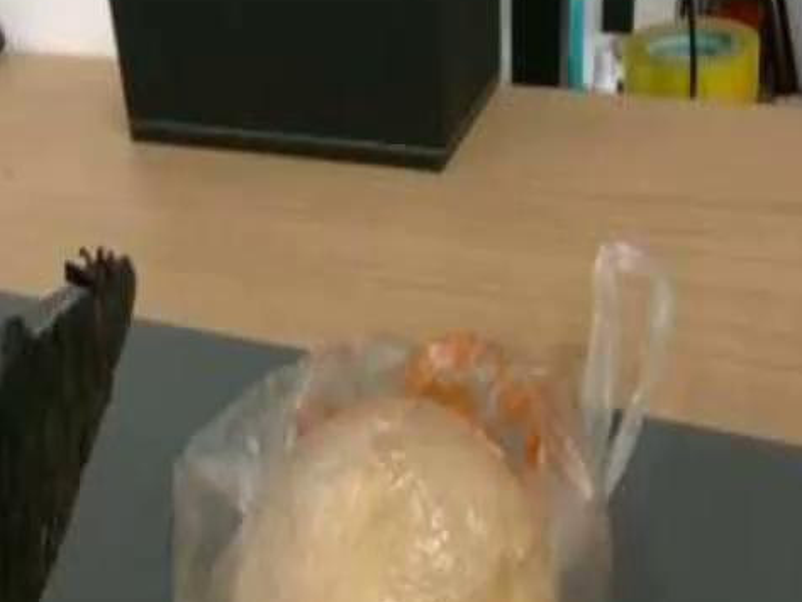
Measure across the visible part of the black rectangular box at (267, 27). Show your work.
Physical size ≈ 22.3 cm
Edges: (115, 29), (498, 24)
Size in the image = sqrt((498 - 115)^2 + (29 - 24)^2) = 383 px
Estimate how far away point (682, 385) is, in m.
0.28
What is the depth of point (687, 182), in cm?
40.4
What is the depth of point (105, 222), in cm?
41.8
